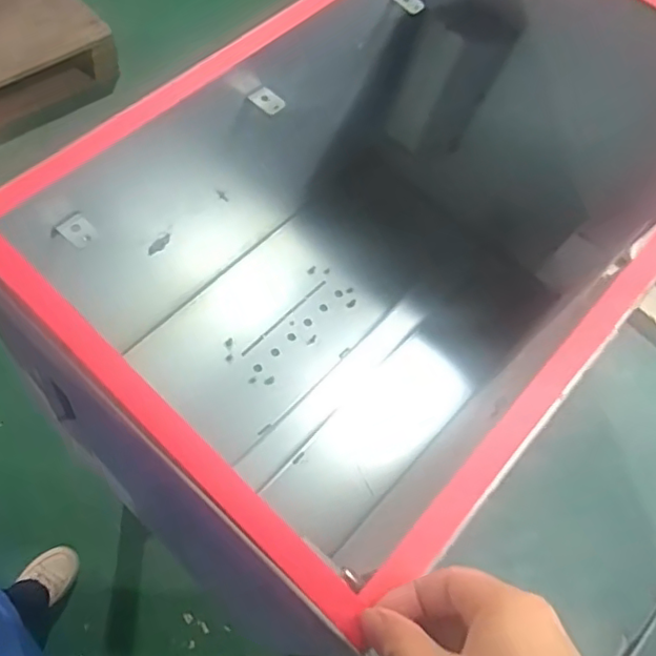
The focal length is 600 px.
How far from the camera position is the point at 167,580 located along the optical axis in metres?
1.155

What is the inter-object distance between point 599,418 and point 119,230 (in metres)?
0.565

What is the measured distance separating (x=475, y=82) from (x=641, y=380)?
0.381 metres

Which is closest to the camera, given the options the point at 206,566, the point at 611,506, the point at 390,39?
the point at 390,39

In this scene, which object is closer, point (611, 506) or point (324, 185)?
point (611, 506)

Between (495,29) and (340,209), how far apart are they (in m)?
0.265

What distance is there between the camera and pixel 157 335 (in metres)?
0.642

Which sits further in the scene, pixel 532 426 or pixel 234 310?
pixel 234 310

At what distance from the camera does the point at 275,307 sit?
2.240 ft

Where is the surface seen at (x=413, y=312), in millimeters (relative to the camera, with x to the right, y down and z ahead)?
(89, -16, 708)

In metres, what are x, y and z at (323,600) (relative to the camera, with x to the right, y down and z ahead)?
(-0.004, 0.119, 0.262)

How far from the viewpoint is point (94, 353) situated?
279 millimetres

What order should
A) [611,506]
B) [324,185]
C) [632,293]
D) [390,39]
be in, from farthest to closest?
1. [324,185]
2. [611,506]
3. [390,39]
4. [632,293]

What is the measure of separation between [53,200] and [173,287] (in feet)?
0.782

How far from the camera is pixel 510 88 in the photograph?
0.678m

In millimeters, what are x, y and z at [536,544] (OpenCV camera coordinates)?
(205, 222, 658)

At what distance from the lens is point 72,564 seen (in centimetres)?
109.7

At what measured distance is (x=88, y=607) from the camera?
1.115m

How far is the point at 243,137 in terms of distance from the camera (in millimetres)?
514

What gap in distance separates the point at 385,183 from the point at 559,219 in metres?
0.210

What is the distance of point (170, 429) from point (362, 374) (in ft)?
1.308

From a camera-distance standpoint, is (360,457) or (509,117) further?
(509,117)

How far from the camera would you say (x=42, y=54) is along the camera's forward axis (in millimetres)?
1616
